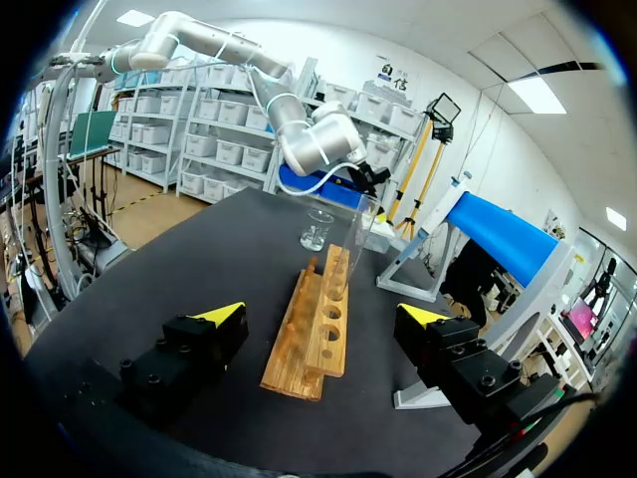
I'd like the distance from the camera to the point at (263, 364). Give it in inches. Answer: 8.2
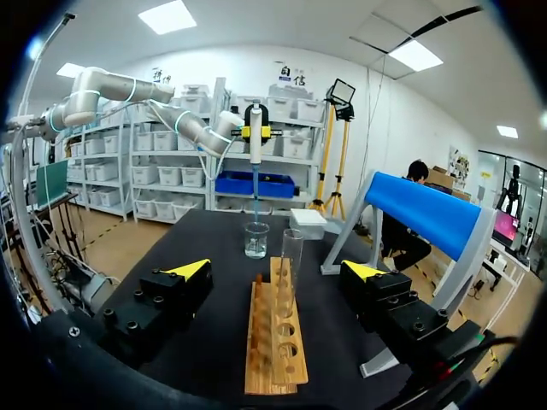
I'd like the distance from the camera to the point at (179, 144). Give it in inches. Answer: 70.4
